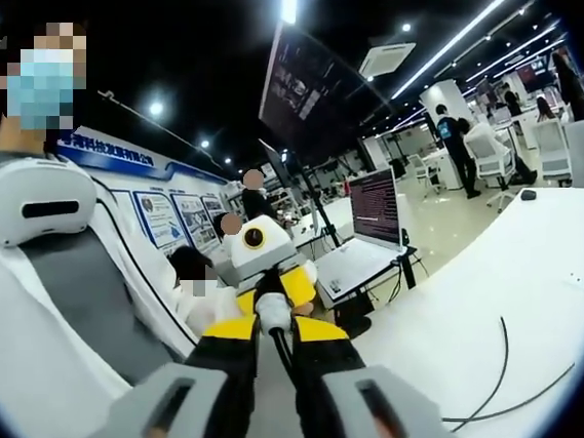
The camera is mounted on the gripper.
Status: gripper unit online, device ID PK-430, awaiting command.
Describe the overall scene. This is a wide, distorted view of a busy indoor workspace with a black ceiling and bright strip lights. Robot parts in white, black and yellow fill the foreground, beside a white table with a dark cable on it. People stand and sit among desks and chairs in the background, and blue and white posters line the wall on the left.
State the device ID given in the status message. The device ID is PK-430.
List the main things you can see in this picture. I can see a black and yellow gripper, white robot parts, a laptop, a large dark screen, white tables, office chairs, wall posters and several people.
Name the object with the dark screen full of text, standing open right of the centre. A laptop
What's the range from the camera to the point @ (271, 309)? 0.4 feet.
